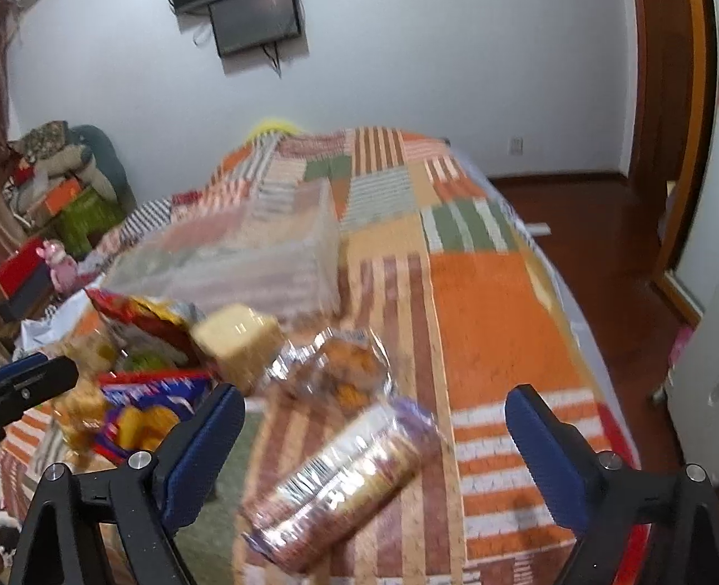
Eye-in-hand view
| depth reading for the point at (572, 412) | 18.6 centimeters |
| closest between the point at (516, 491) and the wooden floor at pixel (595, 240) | the point at (516, 491) |
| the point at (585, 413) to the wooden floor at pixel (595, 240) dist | 143.5 centimeters |
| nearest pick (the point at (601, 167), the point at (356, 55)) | the point at (356, 55) |
